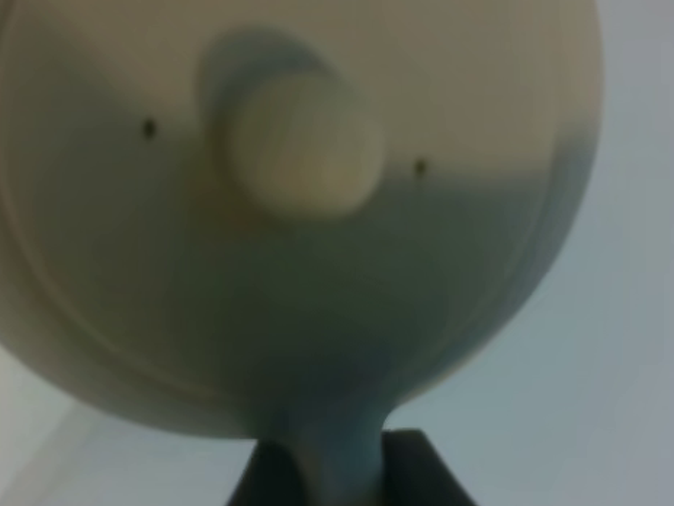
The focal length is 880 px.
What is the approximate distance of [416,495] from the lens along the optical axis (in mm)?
98

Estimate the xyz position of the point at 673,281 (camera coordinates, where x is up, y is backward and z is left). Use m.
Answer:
(-0.012, -0.381, -0.141)

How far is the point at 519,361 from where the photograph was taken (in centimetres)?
42.5

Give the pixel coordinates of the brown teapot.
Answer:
(270, 146)

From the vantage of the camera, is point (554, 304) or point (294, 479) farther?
point (554, 304)

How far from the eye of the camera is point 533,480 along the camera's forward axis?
0.45m

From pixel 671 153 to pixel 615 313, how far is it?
80 mm

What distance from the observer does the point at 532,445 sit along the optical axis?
0.44m

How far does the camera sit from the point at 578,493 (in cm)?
44.1

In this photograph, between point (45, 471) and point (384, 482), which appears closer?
point (384, 482)

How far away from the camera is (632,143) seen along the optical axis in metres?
0.36

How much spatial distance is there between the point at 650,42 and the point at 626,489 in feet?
0.70

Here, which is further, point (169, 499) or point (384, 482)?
point (169, 499)

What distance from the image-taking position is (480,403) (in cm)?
43.7

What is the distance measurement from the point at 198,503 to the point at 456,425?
0.16 metres

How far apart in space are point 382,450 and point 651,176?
290 millimetres

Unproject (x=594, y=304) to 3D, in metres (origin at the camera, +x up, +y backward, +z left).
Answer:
(-0.023, -0.404, -0.115)

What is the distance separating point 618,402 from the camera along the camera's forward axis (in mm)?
416
